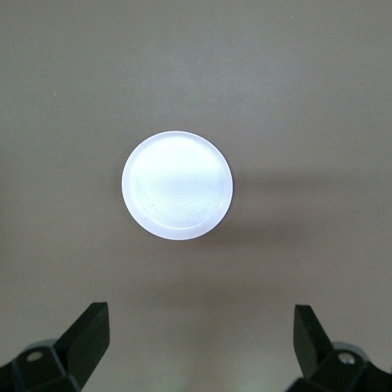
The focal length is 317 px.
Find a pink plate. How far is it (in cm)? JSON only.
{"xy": [177, 185], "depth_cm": 54.5}
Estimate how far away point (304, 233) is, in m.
0.561
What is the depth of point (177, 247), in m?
0.567
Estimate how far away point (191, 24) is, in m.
0.489
